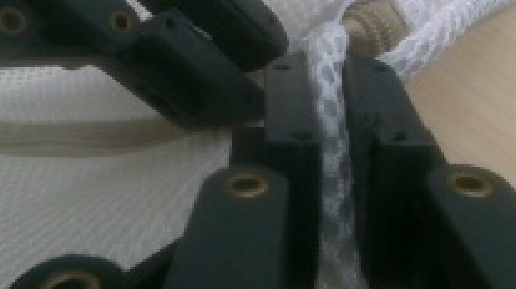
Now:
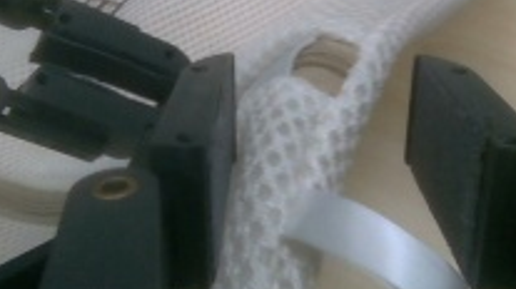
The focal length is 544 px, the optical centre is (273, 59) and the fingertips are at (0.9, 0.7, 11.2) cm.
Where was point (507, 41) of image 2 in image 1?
[466, 97]
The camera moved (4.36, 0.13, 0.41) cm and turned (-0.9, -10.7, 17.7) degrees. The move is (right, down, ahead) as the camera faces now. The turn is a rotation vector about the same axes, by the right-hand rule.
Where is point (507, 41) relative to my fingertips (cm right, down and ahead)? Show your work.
In image 1: (466, 97)
Lens distortion: small
Without the rotation = (466, 97) rotated by (0.9, 10.7, -17.7) degrees = (590, 9)
Parallax in x = 590 − 507 = 83 px
Pixels from centre = 590 − 273 = 317 px
Depth = (focal length × move right − pixels from centre × move ahead) ÷ parallax = (544 × 4.36 − 317 × 0.41) ÷ 83 = (2371.84 − 129.97) ÷ 83 = 2241.87 ÷ 83 = 27.0 cm
Right of the camera = (x − centre x) × depth ÷ focal length = (507 − 273) × 27.0 ÷ 544 = 11.6 cm
Down from the camera = (y − centre y) × depth ÷ focal length = (41 − 59) × 27.0 ÷ 544 = -0.9 cm
From the fingertips = (right, down, depth) − fingertips = (11.6, -0.9, 27.0) − (0.9, 0.7, 11.2) = (10.7, -1.6, 15.8) cm
Would the fingertips close on that exact spot? no
